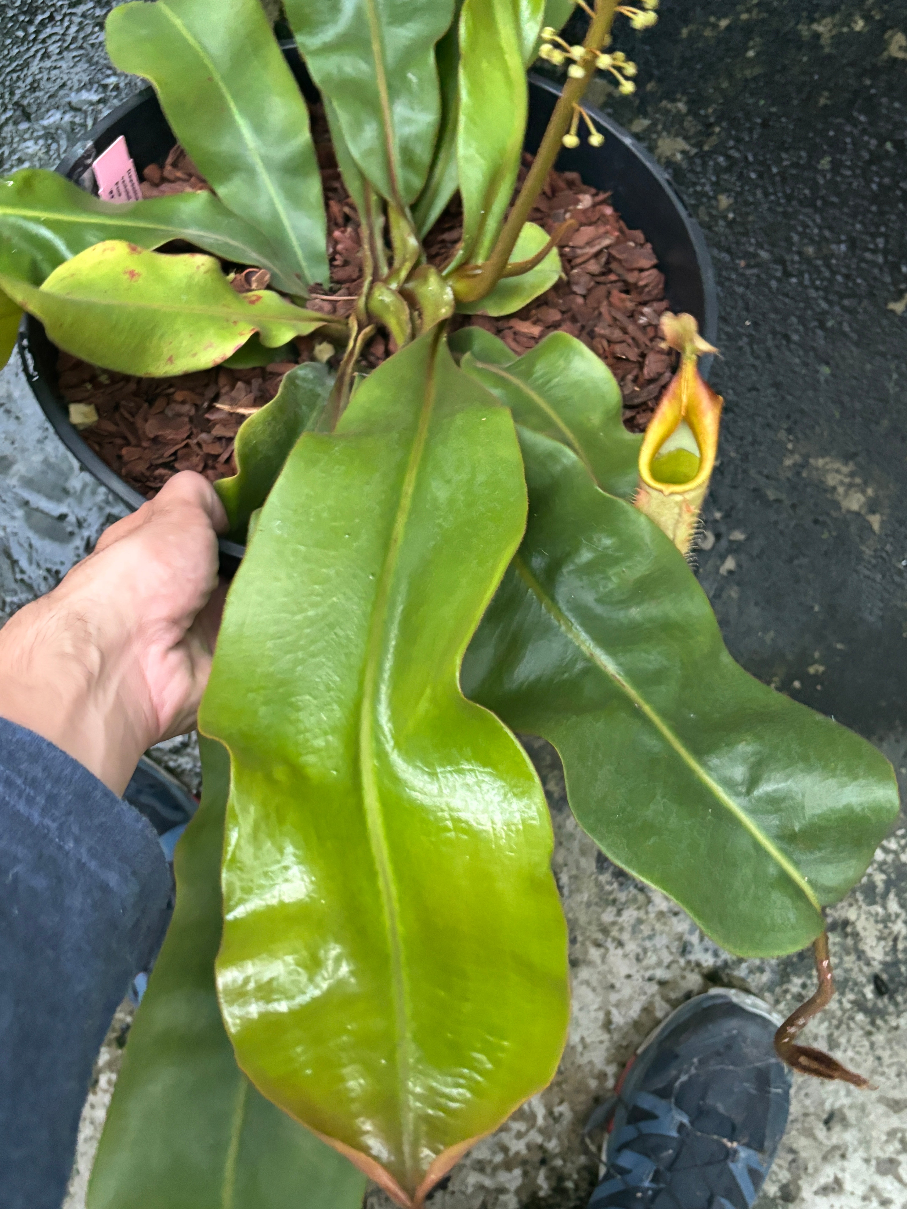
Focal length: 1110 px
> From this vantage point, how far off is the leaf vein at <662, 728>? Use cm. Use a full sentence.
The picture puts the leaf vein at <662, 728> at a depth of 46.4 cm.
> Q: distance between the black plastic pot at <590, 162> and the leaf vein at <662, 728>? Use cm. Use a full sentence.
The black plastic pot at <590, 162> and the leaf vein at <662, 728> sit about 35.3 cm from each other.
> Any idea how wide the pot rim is? Use cm. Use a full sentence.
For the pot rim, the width is 36.0 cm.
> What's the depth of the black plastic pot in this frame? Use cm. Use a full sentence.
The camera is separated from the black plastic pot by 64.0 cm.
> Please check if the black plastic pot's width goes beyond 86 cm. Yes or no?
No
> will need to grip the leaf vein at <662, 728>, how wide is it
Use cm. Use a full sentence.
For the leaf vein at <662, 728>, the width is 0.4 cm.
